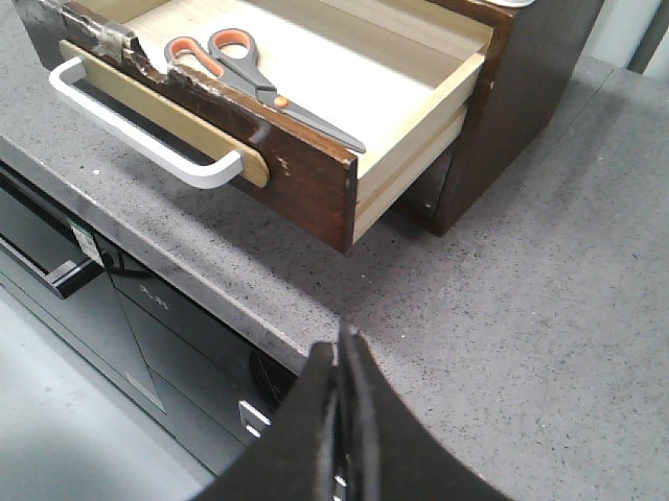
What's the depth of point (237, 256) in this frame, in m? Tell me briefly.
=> Point (237, 256) appears at a camera distance of 0.450 meters.
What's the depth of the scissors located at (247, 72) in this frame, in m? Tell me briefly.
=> The scissors located at (247, 72) appears at a camera distance of 0.409 meters.
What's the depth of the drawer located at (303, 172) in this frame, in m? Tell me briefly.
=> The drawer located at (303, 172) appears at a camera distance of 0.290 meters.
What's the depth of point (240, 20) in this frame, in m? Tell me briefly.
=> Point (240, 20) appears at a camera distance of 0.472 meters.
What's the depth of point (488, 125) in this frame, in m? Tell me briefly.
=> Point (488, 125) appears at a camera distance of 0.401 meters.
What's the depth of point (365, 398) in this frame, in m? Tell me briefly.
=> Point (365, 398) appears at a camera distance of 0.086 meters.
